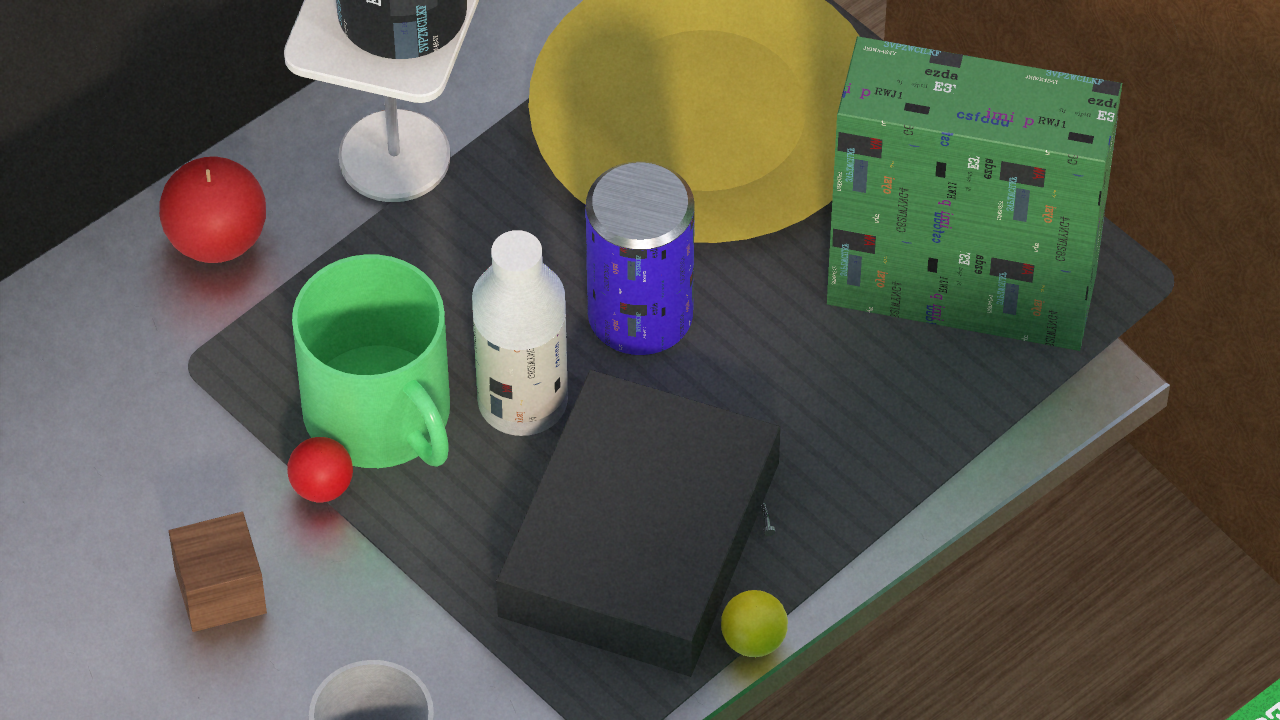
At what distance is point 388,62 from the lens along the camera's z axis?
2.865 meters

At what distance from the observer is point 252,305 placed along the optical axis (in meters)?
2.947

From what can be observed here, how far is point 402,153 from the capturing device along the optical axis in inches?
118.14

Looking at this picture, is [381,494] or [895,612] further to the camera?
[895,612]

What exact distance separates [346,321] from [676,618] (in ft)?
0.976

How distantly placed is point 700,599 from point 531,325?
192 millimetres

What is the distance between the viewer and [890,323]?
2.936m

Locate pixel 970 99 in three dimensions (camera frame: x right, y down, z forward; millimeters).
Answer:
(196, -155, 2785)

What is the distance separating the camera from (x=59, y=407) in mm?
2904

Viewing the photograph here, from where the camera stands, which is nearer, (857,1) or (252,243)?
(252,243)

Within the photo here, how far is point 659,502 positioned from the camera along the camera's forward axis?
2810 millimetres

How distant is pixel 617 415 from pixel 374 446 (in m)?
0.149

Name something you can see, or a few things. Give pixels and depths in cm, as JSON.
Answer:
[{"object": "cube", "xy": [217, 571], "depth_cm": 278.3}, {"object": "plate", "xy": [699, 103], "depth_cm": 302.8}]

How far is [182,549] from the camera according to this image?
9.159 ft

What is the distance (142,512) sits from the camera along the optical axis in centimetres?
286.1

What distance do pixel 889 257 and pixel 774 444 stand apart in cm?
14.3

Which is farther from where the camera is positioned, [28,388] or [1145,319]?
[1145,319]

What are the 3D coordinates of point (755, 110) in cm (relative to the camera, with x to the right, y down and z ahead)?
(7.4, -16.1, 302.5)
